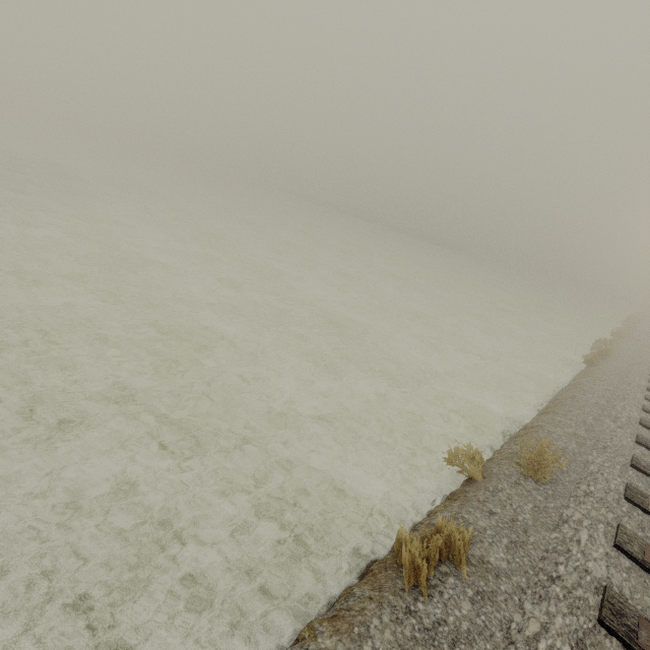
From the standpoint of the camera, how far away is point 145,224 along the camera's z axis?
52.5 ft

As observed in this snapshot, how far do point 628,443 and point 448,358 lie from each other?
221 inches

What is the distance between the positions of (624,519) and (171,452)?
6.83m

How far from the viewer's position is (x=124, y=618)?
10.7 ft

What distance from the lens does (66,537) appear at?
3721 millimetres

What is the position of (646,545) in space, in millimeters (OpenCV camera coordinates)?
(4219, 2899, 4266)

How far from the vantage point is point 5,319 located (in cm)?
681

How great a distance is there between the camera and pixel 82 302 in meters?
8.33

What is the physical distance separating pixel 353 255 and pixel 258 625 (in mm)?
24506

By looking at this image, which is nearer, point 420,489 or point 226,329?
point 420,489

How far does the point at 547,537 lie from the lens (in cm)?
421

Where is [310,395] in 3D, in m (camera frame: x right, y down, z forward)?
(-0.34, 1.63, 7.52)

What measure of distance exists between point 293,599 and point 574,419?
297 inches

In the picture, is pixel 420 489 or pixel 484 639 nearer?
pixel 484 639

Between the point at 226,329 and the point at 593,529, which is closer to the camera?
the point at 593,529

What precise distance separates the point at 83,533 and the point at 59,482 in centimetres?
86

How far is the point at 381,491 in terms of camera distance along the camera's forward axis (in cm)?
562

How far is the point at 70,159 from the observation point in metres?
27.8

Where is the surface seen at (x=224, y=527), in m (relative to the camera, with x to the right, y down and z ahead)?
(-1.33, 2.69, 4.32)

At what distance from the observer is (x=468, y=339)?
584 inches

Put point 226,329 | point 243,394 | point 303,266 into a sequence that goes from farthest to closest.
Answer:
point 303,266
point 226,329
point 243,394

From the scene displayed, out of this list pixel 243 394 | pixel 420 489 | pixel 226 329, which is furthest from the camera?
pixel 226 329
